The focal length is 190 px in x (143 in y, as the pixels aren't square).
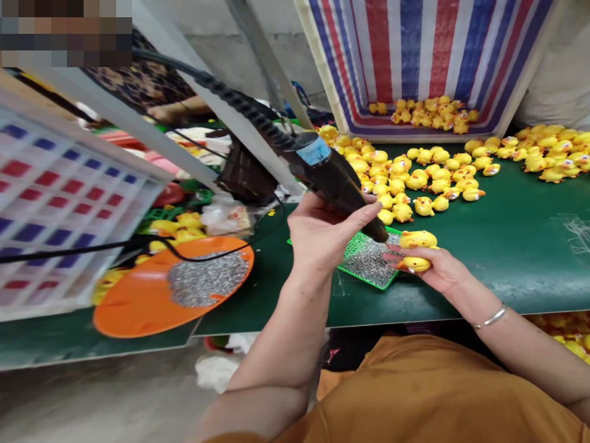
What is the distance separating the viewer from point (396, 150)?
0.705 meters

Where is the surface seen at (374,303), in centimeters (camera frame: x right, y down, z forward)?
(12.6, 19.6, 33.2)

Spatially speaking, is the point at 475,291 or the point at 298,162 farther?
the point at 475,291

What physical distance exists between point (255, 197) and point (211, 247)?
172 millimetres

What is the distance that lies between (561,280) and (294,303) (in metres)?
0.458

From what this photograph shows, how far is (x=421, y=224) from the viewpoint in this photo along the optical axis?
0.399 m

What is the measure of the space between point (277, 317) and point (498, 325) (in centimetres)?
26.2

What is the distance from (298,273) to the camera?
22.1cm

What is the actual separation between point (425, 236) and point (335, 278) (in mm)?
223

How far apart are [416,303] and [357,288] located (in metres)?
0.116

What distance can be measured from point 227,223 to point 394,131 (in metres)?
0.727

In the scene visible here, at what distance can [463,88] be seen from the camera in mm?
651

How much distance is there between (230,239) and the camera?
57.4 centimetres

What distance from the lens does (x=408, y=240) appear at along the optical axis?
25.9cm

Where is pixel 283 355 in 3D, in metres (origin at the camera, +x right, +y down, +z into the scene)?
(-0.010, 0.195, 0.252)

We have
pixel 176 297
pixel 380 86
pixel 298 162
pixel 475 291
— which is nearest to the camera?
pixel 298 162

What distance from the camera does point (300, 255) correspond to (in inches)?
8.42

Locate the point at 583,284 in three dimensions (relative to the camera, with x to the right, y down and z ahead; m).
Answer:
(0.484, 0.159, 0.153)

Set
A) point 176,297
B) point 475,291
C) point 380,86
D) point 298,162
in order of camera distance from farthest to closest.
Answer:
point 380,86
point 176,297
point 475,291
point 298,162

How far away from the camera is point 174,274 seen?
22.72 inches

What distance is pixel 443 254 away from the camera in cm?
21.8
